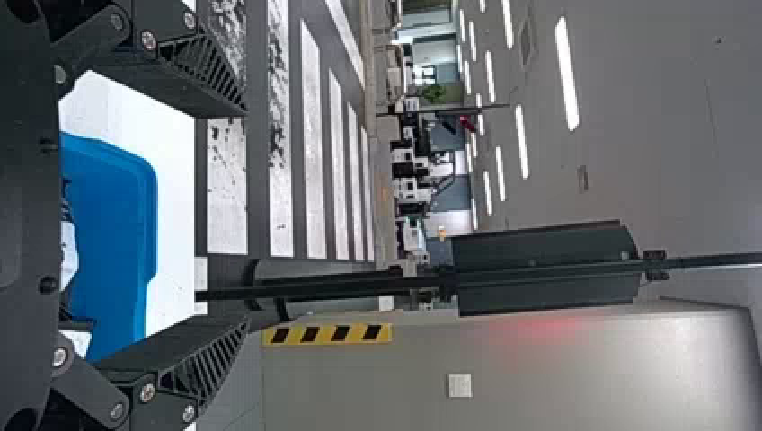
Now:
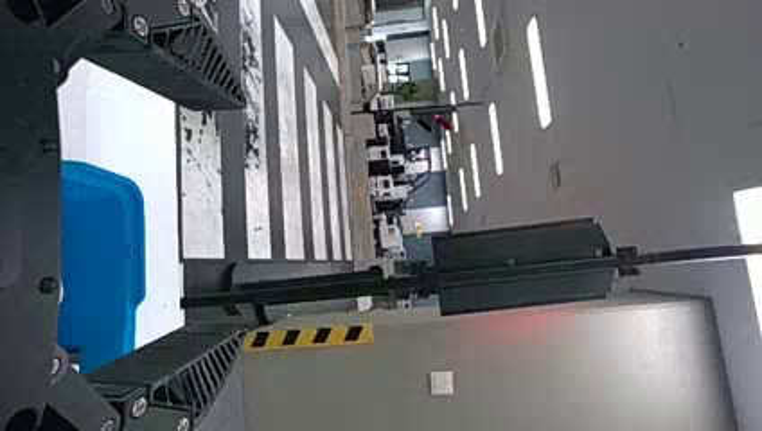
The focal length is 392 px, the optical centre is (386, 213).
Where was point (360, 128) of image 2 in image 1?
[384, 130]
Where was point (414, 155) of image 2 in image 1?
[438, 158]
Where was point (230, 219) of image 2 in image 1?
[254, 217]
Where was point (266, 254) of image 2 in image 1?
[289, 251]
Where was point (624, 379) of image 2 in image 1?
[652, 390]
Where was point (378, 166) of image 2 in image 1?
[402, 168]
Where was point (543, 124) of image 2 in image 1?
[571, 126]
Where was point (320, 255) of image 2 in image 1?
[342, 255]
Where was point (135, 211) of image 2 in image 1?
[148, 189]
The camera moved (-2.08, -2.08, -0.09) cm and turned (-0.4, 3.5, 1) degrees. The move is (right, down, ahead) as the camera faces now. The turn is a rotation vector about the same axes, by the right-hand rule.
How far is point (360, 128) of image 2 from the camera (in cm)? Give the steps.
Match in image 1: (384, 130)
Lens distortion: small
Corrected for the turn = (384, 130) rotated by (0.4, -3.5, -1) degrees = (359, 127)
Shift in x = 359 - 360 = -1 px, too small to triangulate
Depth: about 754.8 cm
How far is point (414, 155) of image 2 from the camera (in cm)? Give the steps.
Match in image 1: (438, 158)
Lens distortion: small
Corrected for the turn = (438, 158) rotated by (0.4, -3.5, -1) degrees = (413, 155)
Shift in x = 413 - 414 = -1 px, too small to triangulate
Depth: about 753.1 cm
